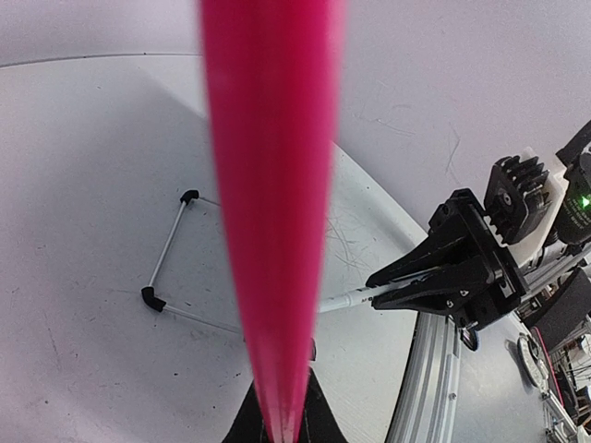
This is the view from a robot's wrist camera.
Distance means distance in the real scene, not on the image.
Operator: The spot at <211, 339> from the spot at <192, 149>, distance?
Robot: 10.6in
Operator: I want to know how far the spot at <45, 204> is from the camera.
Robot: 9.5in
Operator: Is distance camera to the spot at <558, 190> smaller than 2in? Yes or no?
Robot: no
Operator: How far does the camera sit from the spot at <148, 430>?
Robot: 7.0in
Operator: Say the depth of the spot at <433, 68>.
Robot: 24.1in
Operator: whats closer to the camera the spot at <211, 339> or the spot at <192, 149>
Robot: the spot at <211, 339>
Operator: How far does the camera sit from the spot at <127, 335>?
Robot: 8.6in
